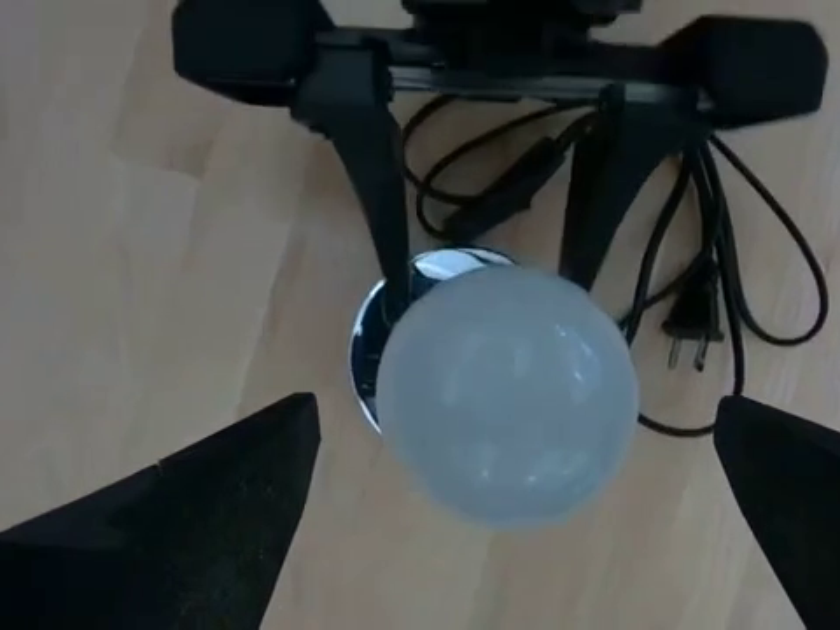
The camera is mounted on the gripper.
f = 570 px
### If this photo were turned upside down, would the plug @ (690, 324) show up to the left or right of the bulb?
Left.

### If I tell the robot to shift its gripper rightward in the camera frame, will that help it reach the plug?
Yes.

